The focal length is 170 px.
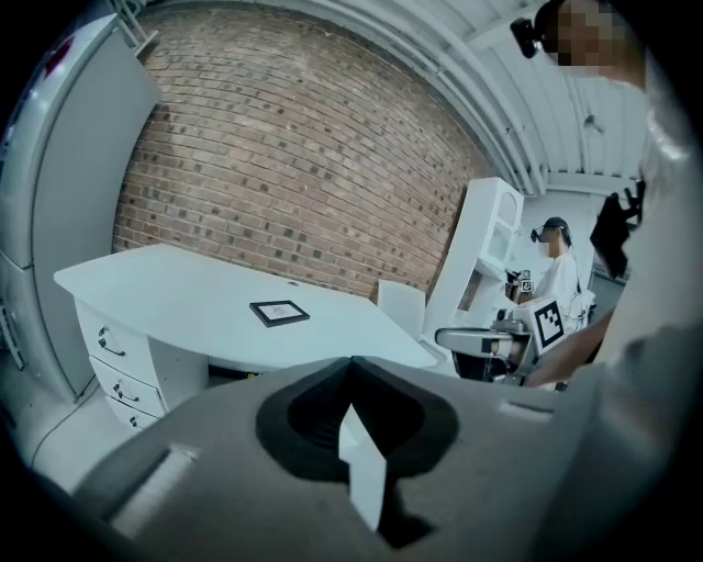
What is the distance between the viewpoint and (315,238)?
866mm

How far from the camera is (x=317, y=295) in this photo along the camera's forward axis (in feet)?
2.548

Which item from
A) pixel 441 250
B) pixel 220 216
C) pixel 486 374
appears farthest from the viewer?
pixel 441 250

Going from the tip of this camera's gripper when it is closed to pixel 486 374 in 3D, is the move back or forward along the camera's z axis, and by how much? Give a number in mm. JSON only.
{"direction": "forward", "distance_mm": 87}

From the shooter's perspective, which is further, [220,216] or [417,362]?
[220,216]

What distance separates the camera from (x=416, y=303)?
116.7 centimetres

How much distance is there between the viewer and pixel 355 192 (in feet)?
2.857

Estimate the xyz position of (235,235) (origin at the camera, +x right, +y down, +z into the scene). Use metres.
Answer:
(-0.569, -0.213, 0.708)

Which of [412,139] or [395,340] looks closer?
[395,340]

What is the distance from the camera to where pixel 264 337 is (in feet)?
1.142

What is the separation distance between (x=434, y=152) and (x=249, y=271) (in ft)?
4.760

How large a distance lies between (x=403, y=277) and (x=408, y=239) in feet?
0.882

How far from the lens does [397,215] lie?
3.311ft

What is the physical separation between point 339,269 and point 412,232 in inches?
22.57

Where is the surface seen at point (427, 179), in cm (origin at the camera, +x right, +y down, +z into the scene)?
(54.5, -70.8, 101.9)

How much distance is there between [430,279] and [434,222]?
0.458m

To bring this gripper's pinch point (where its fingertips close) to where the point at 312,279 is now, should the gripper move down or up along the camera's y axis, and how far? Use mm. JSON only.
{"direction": "up", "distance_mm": 49}

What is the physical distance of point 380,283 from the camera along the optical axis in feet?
3.453

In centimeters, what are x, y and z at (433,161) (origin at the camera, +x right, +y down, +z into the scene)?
(60.1, -85.7, 99.6)

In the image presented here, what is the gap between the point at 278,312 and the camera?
46.4cm

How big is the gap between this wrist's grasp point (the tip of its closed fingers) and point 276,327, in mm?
365

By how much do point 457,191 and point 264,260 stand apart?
1526 millimetres

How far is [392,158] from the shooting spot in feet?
2.907

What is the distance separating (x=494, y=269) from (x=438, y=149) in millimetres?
1063

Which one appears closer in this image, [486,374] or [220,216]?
[486,374]

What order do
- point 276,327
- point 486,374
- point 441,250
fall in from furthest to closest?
point 441,250
point 276,327
point 486,374

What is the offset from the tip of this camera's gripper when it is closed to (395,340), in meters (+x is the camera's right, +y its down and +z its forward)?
(0.159, 0.181, 0.478)
